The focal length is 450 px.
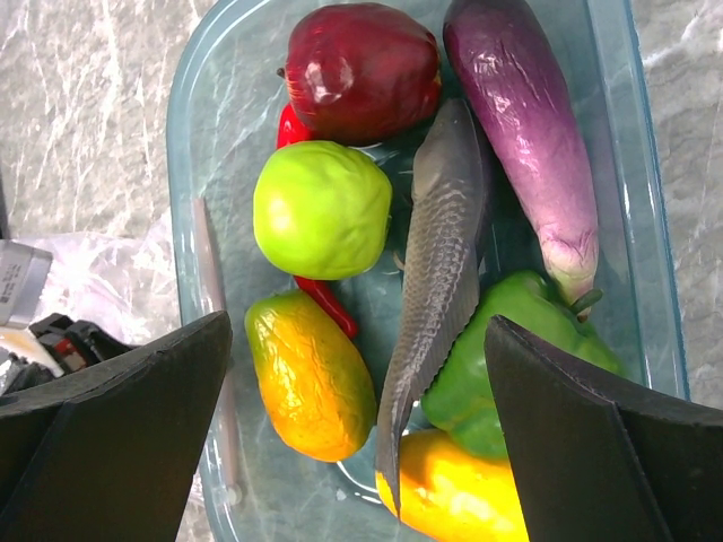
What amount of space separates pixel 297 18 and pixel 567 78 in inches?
7.70

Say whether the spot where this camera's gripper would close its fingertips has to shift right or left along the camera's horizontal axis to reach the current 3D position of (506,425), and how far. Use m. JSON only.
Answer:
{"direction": "right", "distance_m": 0.044}

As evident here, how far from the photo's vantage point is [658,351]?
0.734ft

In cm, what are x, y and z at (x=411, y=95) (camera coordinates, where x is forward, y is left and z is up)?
(22.9, -2.2, 9.0)

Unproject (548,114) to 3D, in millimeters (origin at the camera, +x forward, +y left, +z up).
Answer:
(201, -81, 70)

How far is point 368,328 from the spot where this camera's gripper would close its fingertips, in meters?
0.152

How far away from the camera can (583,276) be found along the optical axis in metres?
0.207

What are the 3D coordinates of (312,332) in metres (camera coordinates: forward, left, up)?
(0.264, 0.034, -0.038)

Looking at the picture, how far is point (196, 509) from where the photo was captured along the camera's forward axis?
0.392m

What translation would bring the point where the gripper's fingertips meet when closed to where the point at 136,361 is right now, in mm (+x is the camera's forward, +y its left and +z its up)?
(-50, 47, -2)

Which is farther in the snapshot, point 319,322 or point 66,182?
point 66,182

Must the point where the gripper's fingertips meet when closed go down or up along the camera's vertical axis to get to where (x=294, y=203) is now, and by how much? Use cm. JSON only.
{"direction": "up", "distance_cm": 5.0}

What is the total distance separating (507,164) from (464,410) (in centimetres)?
11.9

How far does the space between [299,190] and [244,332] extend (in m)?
0.177

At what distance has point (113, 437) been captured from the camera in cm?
8.4

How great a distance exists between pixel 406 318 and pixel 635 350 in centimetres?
12.0

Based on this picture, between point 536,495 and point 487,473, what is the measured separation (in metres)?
0.123

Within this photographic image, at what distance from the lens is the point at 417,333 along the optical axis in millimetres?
219

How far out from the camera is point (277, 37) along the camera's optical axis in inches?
12.93

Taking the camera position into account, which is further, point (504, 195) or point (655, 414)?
point (504, 195)

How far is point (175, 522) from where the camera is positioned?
11.1 centimetres

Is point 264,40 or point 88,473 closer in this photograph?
point 88,473

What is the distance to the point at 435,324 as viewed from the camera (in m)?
0.211

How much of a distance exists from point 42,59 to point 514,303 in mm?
562

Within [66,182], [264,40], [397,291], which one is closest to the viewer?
[397,291]

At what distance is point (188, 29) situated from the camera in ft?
1.221

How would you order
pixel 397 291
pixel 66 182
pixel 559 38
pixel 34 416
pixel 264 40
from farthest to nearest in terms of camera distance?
pixel 66 182 → pixel 264 40 → pixel 397 291 → pixel 559 38 → pixel 34 416
